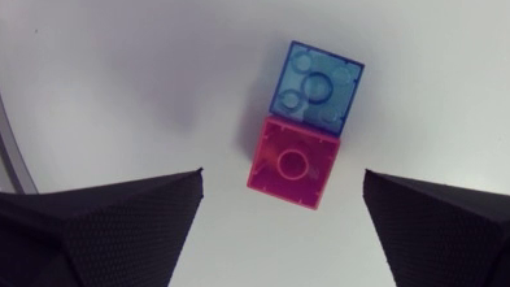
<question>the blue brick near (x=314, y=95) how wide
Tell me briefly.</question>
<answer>Around 3.0 cm across.</answer>
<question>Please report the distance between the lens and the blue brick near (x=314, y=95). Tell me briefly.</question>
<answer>I'd say 11.8 cm.</answer>
